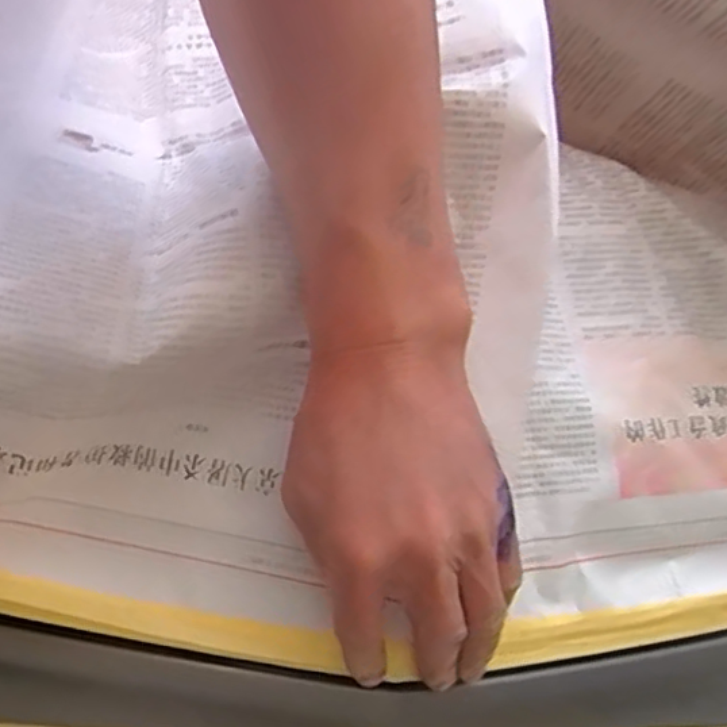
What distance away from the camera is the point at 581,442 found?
389 mm

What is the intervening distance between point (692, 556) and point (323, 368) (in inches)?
9.43

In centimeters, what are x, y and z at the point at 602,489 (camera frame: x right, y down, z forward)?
(11.3, 6.3, 38.9)

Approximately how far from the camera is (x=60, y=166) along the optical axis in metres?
0.342

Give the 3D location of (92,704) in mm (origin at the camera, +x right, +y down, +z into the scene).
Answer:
(-120, 152, 309)

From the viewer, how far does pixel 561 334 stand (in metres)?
0.408

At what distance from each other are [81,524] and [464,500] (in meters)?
0.173

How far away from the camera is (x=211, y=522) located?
33.5cm

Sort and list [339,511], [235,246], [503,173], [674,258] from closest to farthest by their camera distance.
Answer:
[339,511]
[235,246]
[503,173]
[674,258]

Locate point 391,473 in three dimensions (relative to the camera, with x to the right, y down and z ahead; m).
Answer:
(0.009, 0.040, 0.275)

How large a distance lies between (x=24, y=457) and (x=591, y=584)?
27.2cm

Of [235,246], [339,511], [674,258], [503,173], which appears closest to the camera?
[339,511]

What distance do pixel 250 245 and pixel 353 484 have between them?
0.112 metres

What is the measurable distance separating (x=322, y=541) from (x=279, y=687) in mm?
87

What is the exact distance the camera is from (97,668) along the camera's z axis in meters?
0.311

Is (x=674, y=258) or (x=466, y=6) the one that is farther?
(x=674, y=258)

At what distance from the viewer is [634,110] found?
50.5cm

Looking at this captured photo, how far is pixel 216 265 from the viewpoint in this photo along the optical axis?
12.30 inches

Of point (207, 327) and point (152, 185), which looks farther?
point (152, 185)

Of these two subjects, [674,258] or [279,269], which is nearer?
[279,269]

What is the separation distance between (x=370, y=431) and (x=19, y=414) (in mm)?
138

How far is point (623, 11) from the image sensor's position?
1.455 ft

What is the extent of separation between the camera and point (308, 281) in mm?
295
